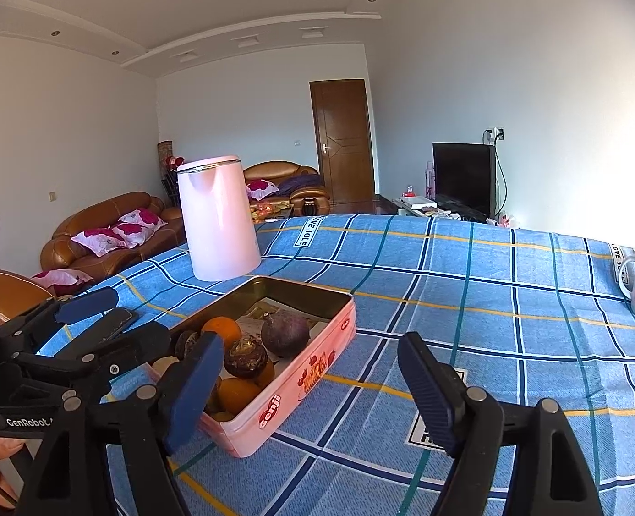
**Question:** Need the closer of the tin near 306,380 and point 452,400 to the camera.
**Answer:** Point 452,400.

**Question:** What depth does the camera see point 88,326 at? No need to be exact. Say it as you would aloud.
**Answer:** Thirteen inches.

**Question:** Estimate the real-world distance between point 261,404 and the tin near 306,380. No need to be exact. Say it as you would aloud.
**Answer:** Two inches.

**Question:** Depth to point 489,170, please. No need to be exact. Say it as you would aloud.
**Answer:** Fifty-three inches.

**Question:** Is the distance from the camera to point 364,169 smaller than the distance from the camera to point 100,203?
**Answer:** Nope.

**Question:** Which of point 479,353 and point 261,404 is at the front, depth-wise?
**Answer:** Point 261,404.

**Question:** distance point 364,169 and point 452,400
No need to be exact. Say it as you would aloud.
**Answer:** One hundred eighty-two inches.

